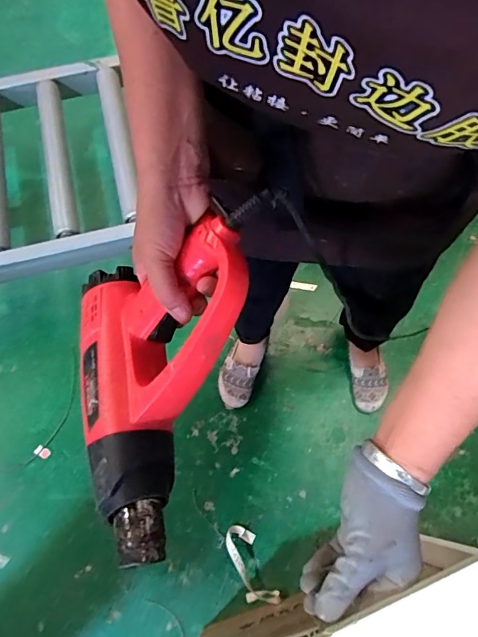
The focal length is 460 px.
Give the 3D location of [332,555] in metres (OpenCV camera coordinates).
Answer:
(0.082, 0.209, 0.402)

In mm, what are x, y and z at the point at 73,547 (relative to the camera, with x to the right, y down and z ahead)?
(-389, 540, 1076)

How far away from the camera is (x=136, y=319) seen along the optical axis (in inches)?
15.58

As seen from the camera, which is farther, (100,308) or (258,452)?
(258,452)

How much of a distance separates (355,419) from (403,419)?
84.6cm

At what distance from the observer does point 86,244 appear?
1.07m

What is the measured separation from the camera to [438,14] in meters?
0.17

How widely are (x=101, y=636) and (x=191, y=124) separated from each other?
3.627 ft

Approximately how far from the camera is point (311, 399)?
3.878 ft

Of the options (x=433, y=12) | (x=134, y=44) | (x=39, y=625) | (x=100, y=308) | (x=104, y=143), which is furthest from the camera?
(x=104, y=143)

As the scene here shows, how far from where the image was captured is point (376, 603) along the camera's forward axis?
0.35m

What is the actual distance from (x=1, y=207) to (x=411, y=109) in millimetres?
1117

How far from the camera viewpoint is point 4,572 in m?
1.06

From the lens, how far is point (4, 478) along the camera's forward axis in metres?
1.13

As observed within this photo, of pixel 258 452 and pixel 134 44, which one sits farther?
pixel 258 452

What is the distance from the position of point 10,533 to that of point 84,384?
0.92m

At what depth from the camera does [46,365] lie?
122.7 cm

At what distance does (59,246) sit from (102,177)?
1.506 ft

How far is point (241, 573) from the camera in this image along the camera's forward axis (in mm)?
1021

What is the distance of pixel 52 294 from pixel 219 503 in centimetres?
71.2

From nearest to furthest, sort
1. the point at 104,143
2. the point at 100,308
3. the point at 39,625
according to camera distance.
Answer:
1. the point at 100,308
2. the point at 39,625
3. the point at 104,143

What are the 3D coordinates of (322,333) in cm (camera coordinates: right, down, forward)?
(22.6, 4.0, 123.5)

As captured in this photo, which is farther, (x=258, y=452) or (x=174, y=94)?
(x=258, y=452)
